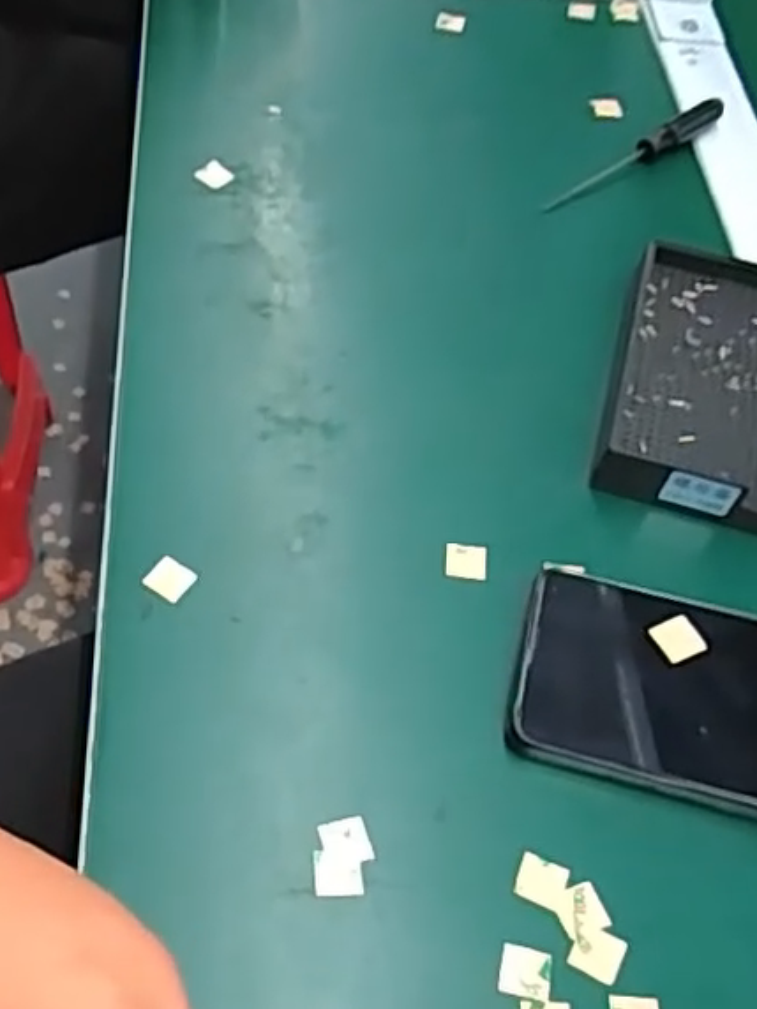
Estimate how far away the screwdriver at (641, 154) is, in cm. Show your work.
Edges: (550, 213), (719, 98)
True span across the view ≈ 10.6 cm
Span in pixels = sqrt((719 - 550)^2 + (213 - 98)^2) = 204 px
Focal length ≈ 1030 px
Depth = focal length * true span / span in pixels = 1030 * 10.6 / 204 = 53.5 cm
